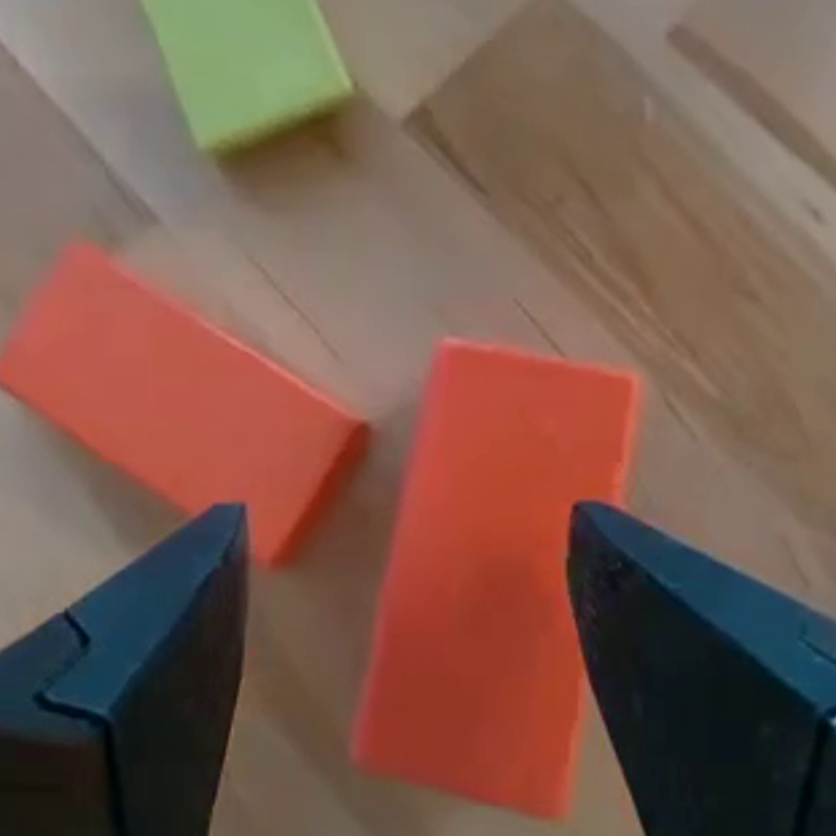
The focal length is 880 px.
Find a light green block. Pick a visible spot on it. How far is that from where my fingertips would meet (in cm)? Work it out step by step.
Where the fingertips would meet: pixel (421, 542), depth ~ 10.9 cm
Light green block: pixel (245, 33), depth ~ 14.9 cm
Forward = object depth - fingertip depth = 14.9 - 10.9 = 4.0 cm
Right of the fingertips ~ -2.6 cm
Down from the fingertips ~ -8.0 cm
Straight-line distance = sqrt(forward**2 + right**2 + down**2) = sqrt(4.0**2 + (-2.6)**2 + (-8.0)**2) = 9.3 cm
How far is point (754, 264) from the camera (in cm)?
14.5
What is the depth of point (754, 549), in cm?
14.0
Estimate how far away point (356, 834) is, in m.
0.143
